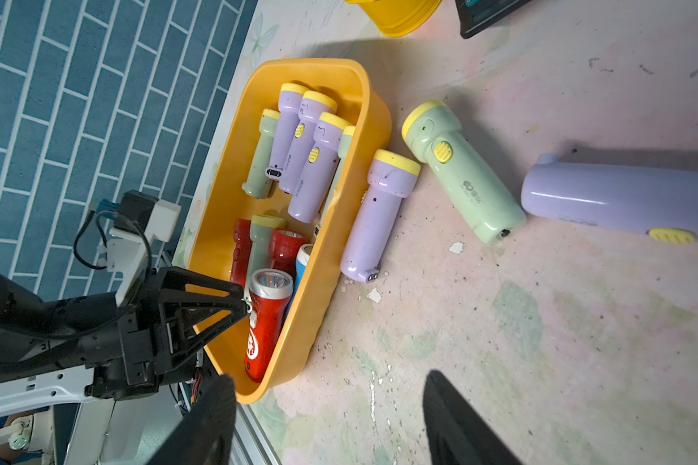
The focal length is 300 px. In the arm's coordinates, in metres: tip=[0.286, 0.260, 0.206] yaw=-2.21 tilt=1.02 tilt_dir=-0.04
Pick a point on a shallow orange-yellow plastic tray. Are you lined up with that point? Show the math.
Shallow orange-yellow plastic tray: pixel (338, 78)
Going straight down, the gripper lands at: (497, 347)
Gap right in the image ≈ -0.100 m
Gap up in the image ≈ 0.252 m
Image right, in the arm's axes = (cos(yaw), sin(yaw)) = (cos(-2.21), sin(-2.21)) = (-0.597, -0.803)
Image up, in the arm's axes = (-sin(yaw), cos(yaw)) = (0.803, -0.597)
Move = gap right × image right + gap up × image up = -0.100 × (-0.597, -0.803) + 0.252 × (0.803, -0.597) = (0.262, -0.070) m
Goal = tip + move = (0.286, 0.260) + (0.262, -0.070) = (0.548, 0.190) m
Distance to move = √(0.262² + (-0.070)²) = 0.271 m
Lined up (within 0.02 m)? 0.271 ≥ 0.02, so no
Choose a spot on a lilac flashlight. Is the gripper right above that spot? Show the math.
Lilac flashlight: pixel (392, 175)
Going straight down, the gripper lands at: (497, 347)
Gap right in the image ≈ -0.053 m
Gap up in the image ≈ 0.135 m
Image right, in the arm's axes = (cos(yaw), sin(yaw)) = (cos(-2.21), sin(-2.21)) = (-0.597, -0.803)
Image up, in the arm's axes = (-sin(yaw), cos(yaw)) = (0.803, -0.597)
Move = gap right × image right + gap up × image up = -0.053 × (-0.597, -0.803) + 0.135 × (0.803, -0.597) = (0.140, -0.038) m
Goal = tip + move = (0.286, 0.260) + (0.140, -0.038) = (0.426, 0.222) m
Distance to move = √(0.140² + (-0.038)²) = 0.145 m
Lined up (within 0.02 m)? 0.145 ≥ 0.02, so no
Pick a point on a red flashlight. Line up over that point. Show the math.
Red flashlight: pixel (285, 244)
Going straight down, the gripper lands at: (497, 347)
Gap right in the image ≈ -0.196 m
Gap up in the image ≈ 0.095 m
Image right, in the arm's axes = (cos(yaw), sin(yaw)) = (cos(-2.21), sin(-2.21)) = (-0.597, -0.803)
Image up, in the arm's axes = (-sin(yaw), cos(yaw)) = (0.803, -0.597)
Move = gap right × image right + gap up × image up = -0.196 × (-0.597, -0.803) + 0.095 × (0.803, -0.597) = (0.193, 0.101) m
Goal = tip + move = (0.286, 0.260) + (0.193, 0.101) = (0.479, 0.361) m
Distance to move = √(0.193² + 0.101²) = 0.218 m
Lined up to begin with (within 0.02 m)? 0.218 ≥ 0.02, so no
